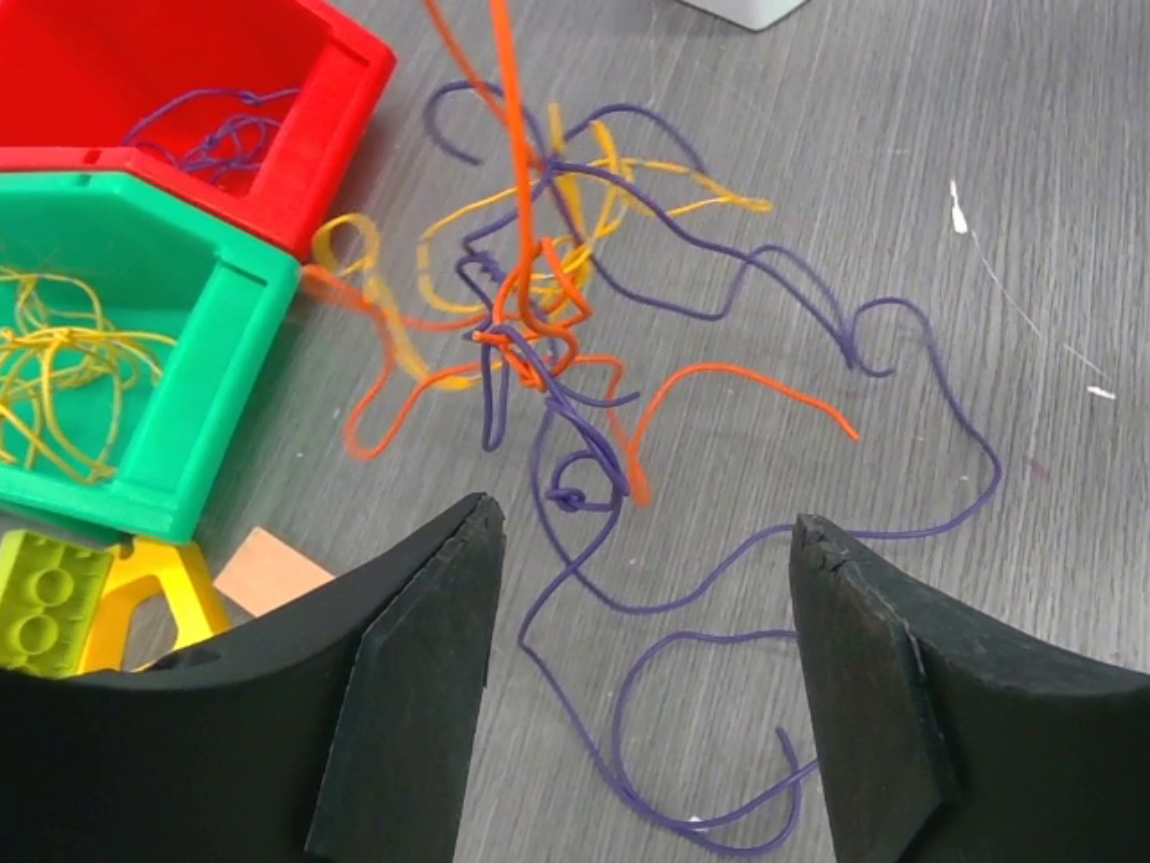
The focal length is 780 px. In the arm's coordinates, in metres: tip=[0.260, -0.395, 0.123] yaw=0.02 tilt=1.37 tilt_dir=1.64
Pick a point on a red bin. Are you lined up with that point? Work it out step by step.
Red bin: pixel (54, 72)
Going straight down, the gripper lands at: (727, 651)
Error right in the image ≈ -0.301 m
Error up in the image ≈ 0.270 m
Image right, in the arm's axes = (cos(yaw), sin(yaw)) = (cos(0.02), sin(0.02)) = (1.000, 0.020)
Image up, in the arm's axes = (-sin(yaw), cos(yaw)) = (-0.020, 1.000)
Move = error right × image right + error up × image up = -0.301 × (1.000, 0.020) + 0.270 × (-0.020, 1.000) = (-0.306, 0.264) m
Goal = tip + move = (0.260, -0.395) + (-0.306, 0.264) = (-0.046, -0.131) m
Distance to move = √((-0.306)² + 0.264²) = 0.404 m
Lined up (within 0.02 m)? 0.404 ≥ 0.02, so no
